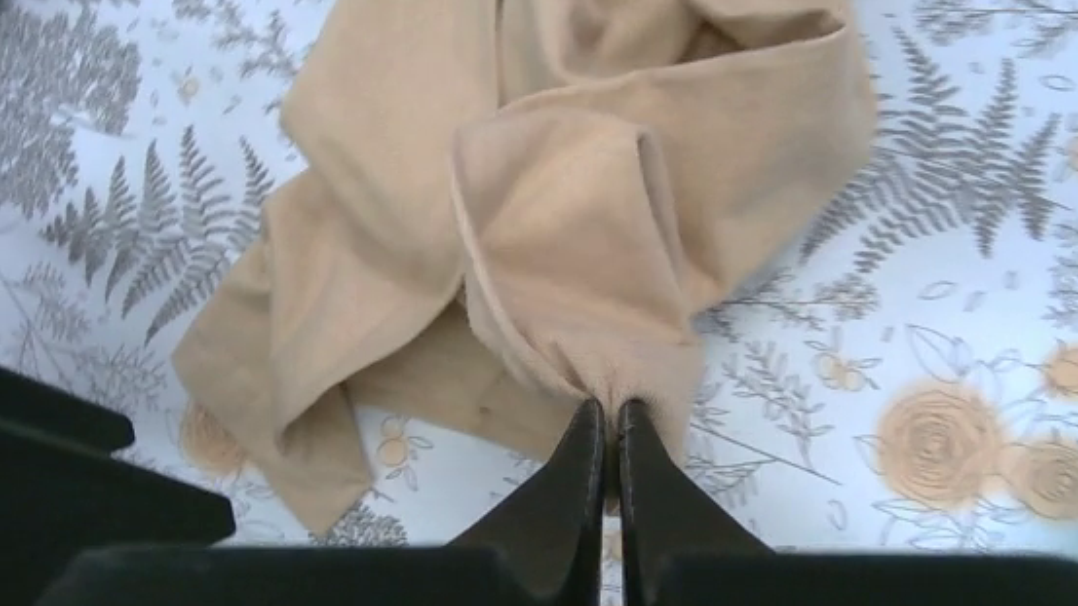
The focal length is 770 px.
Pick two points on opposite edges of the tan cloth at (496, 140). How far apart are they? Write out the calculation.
Actual size ≈ 18.3 cm
Endpoints: (316, 45), (749, 273)
Size in the image = √((749 - 316)² + (273 - 45)²) = 489 px
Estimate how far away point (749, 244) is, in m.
0.257
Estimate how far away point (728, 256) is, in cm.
25.4
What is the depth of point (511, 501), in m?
0.095
